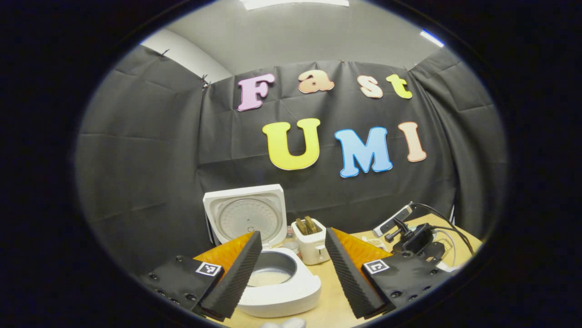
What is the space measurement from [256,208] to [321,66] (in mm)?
1216

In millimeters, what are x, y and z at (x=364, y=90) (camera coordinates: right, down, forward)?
(549, -638, 843)

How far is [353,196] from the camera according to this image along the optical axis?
2.653 feet

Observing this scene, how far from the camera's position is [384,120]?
806mm

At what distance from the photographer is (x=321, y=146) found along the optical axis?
857 millimetres

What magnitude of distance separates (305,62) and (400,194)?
4.469 feet

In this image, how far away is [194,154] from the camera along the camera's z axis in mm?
855

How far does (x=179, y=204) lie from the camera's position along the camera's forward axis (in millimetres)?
655

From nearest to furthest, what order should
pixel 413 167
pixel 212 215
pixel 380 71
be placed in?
pixel 212 215 < pixel 413 167 < pixel 380 71

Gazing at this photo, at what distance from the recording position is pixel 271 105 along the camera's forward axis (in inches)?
36.04

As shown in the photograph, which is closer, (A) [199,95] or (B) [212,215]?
(B) [212,215]

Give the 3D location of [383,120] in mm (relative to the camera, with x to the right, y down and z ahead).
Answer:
(645, -360, 807)

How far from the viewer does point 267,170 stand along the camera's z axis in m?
0.877

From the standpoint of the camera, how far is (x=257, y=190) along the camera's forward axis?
42.4 cm

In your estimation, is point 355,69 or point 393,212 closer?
point 393,212

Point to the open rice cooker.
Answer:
(273, 282)

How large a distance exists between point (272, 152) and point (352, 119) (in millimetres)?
573

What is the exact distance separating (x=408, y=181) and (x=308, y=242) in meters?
0.806
